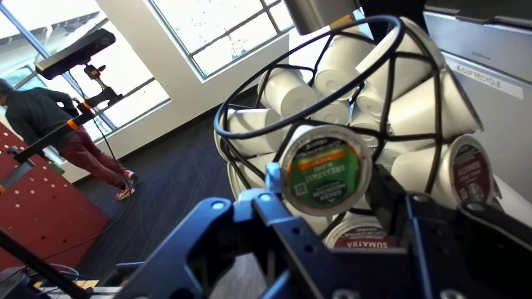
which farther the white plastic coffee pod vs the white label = the white label
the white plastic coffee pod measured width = 4.7 cm
